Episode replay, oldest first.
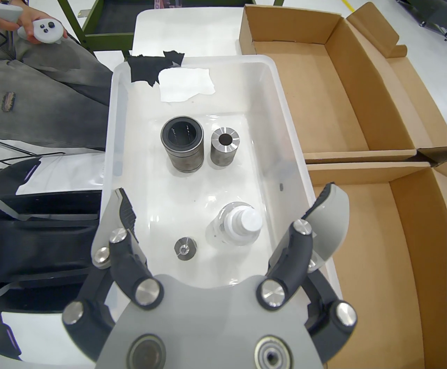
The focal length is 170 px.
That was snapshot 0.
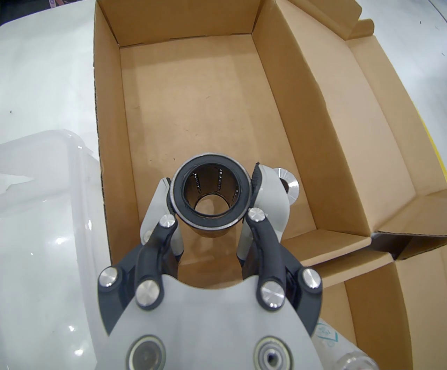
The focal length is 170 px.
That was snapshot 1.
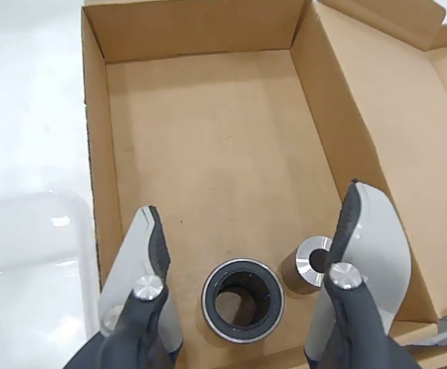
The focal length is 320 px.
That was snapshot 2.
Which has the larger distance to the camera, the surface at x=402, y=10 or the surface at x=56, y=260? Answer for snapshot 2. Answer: the surface at x=402, y=10
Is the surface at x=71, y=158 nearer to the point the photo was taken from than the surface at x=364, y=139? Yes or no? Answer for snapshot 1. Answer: yes
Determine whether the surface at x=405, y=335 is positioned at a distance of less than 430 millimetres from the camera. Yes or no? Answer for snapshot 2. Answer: yes
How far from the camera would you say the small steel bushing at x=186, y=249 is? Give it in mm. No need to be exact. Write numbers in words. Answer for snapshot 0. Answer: one hundred ninety millimetres
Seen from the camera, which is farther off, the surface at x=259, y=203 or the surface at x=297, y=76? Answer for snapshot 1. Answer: the surface at x=297, y=76
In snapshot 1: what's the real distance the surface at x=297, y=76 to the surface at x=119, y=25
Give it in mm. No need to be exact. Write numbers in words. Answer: two hundred thirty-five millimetres
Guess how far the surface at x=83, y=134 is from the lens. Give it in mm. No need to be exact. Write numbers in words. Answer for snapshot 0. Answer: four hundred eighty-five millimetres
